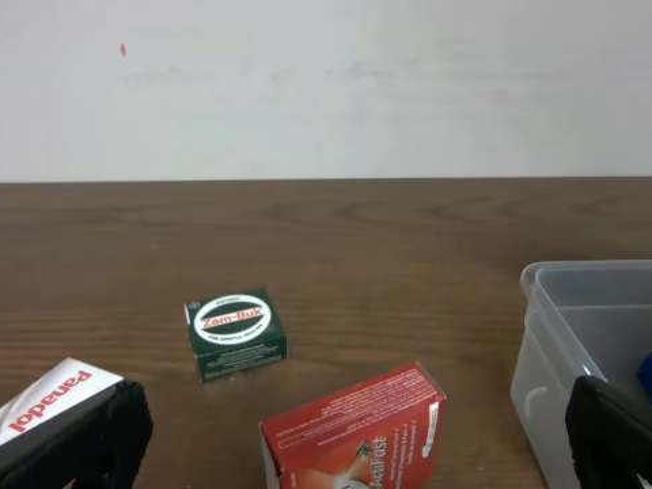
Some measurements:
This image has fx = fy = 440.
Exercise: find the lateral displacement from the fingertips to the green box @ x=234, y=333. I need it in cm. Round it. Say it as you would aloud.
eight centimetres to the left

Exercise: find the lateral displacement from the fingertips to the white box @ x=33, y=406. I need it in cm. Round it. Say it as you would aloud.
eighteen centimetres to the left

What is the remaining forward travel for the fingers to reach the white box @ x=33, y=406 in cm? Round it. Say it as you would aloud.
twelve centimetres

